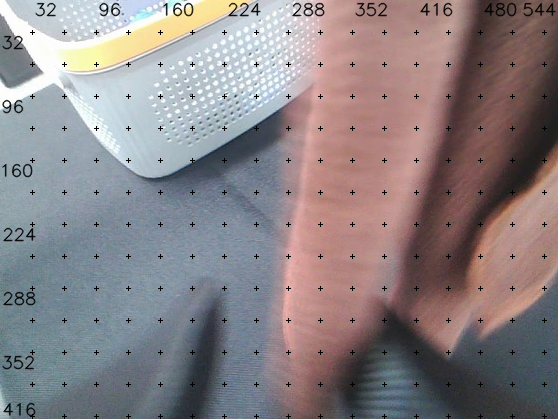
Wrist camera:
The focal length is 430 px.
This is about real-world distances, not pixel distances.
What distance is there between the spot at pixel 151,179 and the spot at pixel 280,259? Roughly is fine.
Just about 21 cm.
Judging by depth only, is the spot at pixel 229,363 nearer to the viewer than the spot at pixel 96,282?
yes
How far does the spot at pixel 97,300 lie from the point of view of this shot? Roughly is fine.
45 cm.
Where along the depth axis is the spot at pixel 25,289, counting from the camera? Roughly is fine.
Around 47 cm.
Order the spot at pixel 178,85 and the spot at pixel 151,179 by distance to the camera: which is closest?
the spot at pixel 178,85
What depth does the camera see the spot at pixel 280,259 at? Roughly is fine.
45 cm.
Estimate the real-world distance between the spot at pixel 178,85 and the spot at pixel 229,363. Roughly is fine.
My estimate is 29 cm.
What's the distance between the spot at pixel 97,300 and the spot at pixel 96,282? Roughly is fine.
Estimated: 2 cm.
